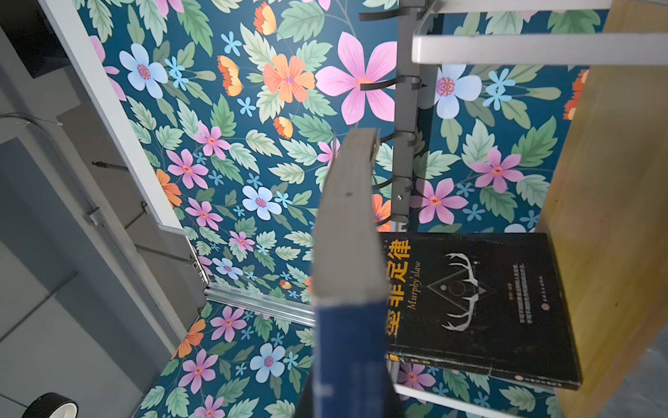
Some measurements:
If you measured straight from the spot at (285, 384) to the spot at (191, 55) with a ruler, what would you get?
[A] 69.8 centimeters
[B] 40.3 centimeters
[A] 69.8 centimeters
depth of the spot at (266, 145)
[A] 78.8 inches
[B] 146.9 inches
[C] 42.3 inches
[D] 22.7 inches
[D] 22.7 inches
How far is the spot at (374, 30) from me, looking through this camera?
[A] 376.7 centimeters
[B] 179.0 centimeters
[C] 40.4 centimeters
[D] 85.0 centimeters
[C] 40.4 centimeters
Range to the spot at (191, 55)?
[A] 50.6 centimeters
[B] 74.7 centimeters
[A] 50.6 centimeters
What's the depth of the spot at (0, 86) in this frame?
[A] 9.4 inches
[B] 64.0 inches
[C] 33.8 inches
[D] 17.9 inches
[B] 64.0 inches
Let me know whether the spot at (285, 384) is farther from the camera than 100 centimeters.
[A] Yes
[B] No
[B] No
